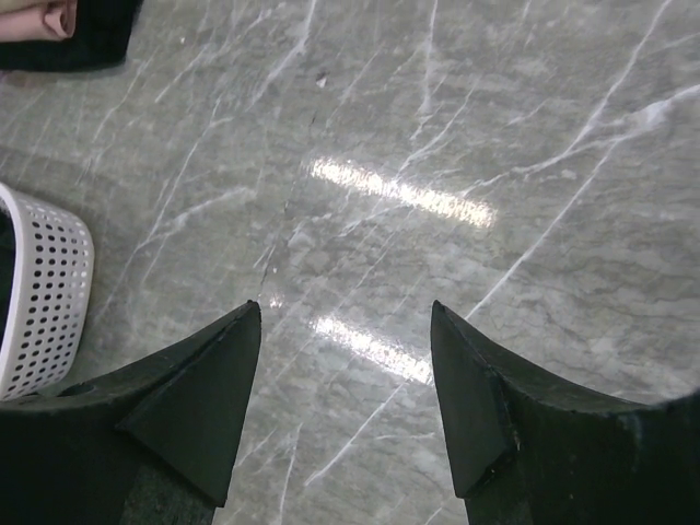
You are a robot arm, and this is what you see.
(1) How far from the camera would you say the white perforated basket located at [44, 295] is? Use cm.
Solution: I'd say 40.3cm.
(2) which of pixel [243, 136] and pixel [471, 201] does the camera see from farther away
Solution: Pixel [243, 136] lies farther out.
(3) Say how far pixel [640, 135] is from pixel [471, 201]. Use cm.
Solution: Roughly 10.4cm in a straight line.
(4) Checking: how far is pixel [505, 200] from my camera right now? Use cm.
Solution: The depth is 28.4cm.
(5) please estimate depth for pixel [572, 28]
Use cm.
Solution: It's about 27.0cm away.
(6) Pixel [304, 279] — depth? Use cm.
Solution: About 34.9cm.
(7) how far apart the white perforated basket located at [44, 295] and pixel [505, 200]
Use cm.
Solution: It comes to 41.9cm.
